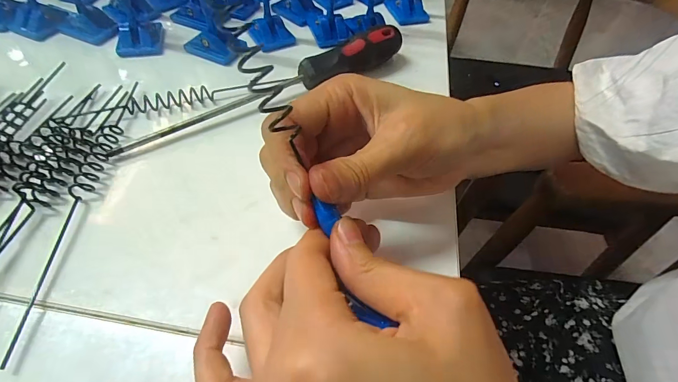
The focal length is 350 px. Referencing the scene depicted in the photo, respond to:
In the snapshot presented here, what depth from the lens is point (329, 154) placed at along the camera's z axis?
0.187 metres

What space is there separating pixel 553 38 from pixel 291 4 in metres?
1.918

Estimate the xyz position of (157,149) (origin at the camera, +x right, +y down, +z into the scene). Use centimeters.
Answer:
(-12.1, -2.8, 23.5)

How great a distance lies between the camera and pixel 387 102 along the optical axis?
0.169 meters

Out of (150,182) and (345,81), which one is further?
(150,182)

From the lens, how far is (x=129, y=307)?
0.580ft

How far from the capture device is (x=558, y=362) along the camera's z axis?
328 mm

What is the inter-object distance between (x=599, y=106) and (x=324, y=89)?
0.240 metres

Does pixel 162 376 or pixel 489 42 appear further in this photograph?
pixel 489 42

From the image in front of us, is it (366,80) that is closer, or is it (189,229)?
(366,80)

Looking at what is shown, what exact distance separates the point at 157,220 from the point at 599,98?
0.337m

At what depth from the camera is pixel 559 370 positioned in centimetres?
32.3

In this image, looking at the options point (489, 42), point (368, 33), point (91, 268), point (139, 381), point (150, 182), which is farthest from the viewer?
point (489, 42)

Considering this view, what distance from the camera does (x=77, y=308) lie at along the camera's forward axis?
0.175m

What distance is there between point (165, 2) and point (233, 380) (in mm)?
340

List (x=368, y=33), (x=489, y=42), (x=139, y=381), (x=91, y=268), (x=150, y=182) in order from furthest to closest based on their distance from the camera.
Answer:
(x=489, y=42), (x=368, y=33), (x=150, y=182), (x=91, y=268), (x=139, y=381)

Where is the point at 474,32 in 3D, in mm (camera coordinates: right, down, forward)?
(656, -767, 1710)

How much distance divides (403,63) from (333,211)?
8.52 inches

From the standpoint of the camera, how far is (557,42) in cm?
178.4

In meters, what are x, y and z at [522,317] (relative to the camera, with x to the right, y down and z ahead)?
(0.197, 0.135, 0.377)

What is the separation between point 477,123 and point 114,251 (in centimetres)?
20.8

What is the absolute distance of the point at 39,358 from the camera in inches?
6.47

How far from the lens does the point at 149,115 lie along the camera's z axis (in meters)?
0.254
